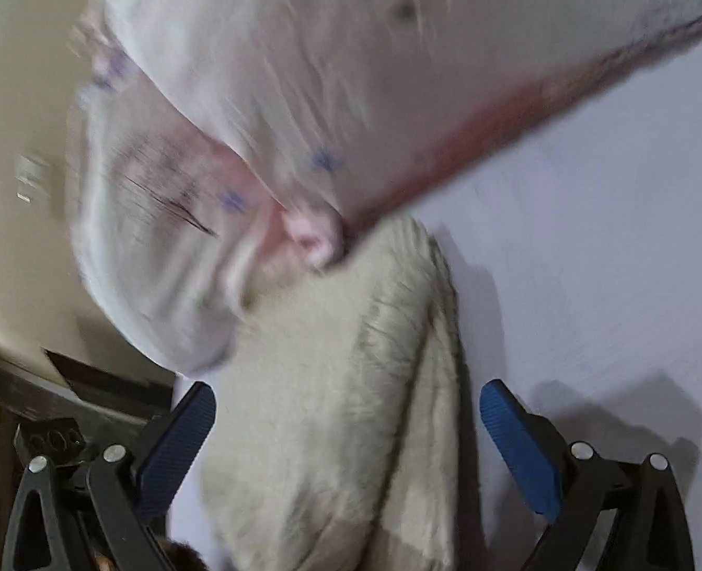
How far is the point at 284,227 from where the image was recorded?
0.312 meters

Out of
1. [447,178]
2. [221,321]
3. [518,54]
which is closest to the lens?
[518,54]

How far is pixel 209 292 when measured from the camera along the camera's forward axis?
1.165ft

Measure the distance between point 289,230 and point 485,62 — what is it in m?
0.231

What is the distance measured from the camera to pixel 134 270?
0.325 metres

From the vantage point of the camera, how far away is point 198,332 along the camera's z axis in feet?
1.316

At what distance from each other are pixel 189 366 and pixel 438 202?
450 mm

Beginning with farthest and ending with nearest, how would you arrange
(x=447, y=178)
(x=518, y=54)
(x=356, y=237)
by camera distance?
(x=356, y=237) > (x=447, y=178) > (x=518, y=54)

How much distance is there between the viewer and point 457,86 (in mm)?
173

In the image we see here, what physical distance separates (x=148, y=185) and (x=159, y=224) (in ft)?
0.151

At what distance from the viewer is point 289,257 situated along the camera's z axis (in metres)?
0.329

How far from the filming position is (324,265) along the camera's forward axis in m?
0.292

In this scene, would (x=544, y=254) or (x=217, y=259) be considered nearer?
(x=544, y=254)

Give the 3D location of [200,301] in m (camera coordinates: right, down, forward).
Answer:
(-0.184, 0.018, 0.362)

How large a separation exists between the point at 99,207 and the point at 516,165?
0.408 m

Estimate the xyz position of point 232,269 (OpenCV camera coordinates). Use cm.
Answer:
(-13.1, -1.9, 33.9)

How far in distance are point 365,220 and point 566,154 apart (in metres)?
0.181

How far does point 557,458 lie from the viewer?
0.060 m

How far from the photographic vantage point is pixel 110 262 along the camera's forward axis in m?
0.314

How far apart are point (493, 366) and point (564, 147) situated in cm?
14.5

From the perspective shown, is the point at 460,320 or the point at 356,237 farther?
the point at 356,237

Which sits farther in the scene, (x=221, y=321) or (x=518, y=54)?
(x=221, y=321)

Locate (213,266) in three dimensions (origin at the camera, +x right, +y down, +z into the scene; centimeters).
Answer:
(-15.3, -2.2, 33.5)
